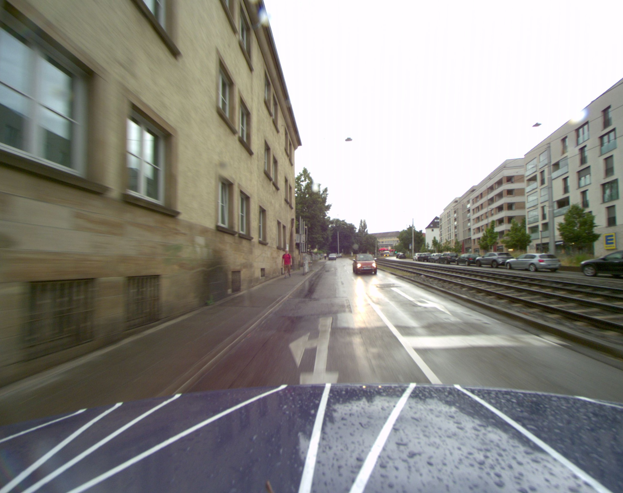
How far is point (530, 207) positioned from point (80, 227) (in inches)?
2292

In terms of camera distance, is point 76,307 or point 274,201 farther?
point 274,201

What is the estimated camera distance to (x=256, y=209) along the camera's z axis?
39.6 ft

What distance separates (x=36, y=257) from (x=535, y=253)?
84.3 feet

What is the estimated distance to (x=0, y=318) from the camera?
302cm

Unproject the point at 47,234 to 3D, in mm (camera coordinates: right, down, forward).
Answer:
(-3378, -145, 3508)

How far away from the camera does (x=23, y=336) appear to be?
3250mm

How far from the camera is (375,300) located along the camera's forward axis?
311 inches

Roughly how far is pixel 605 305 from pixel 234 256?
11082mm

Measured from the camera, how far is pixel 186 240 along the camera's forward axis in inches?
256

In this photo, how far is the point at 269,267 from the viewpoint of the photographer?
14.2 meters

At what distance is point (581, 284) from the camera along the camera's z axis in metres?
9.41

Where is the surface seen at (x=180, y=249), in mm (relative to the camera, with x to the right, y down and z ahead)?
(-3068, 82, 6197)

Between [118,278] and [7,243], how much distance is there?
1544 millimetres

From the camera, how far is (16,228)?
3.20 m

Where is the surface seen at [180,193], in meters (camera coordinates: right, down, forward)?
(-3.11, -1.26, 6.32)

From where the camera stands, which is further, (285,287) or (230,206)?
(285,287)

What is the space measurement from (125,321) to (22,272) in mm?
1840

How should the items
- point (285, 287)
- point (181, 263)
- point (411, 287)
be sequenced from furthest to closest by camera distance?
point (285, 287) → point (411, 287) → point (181, 263)

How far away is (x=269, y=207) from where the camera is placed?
14.5 m

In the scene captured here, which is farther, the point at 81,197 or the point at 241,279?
the point at 241,279

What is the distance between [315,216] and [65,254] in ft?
116

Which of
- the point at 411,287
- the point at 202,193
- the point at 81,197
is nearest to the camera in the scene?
the point at 81,197
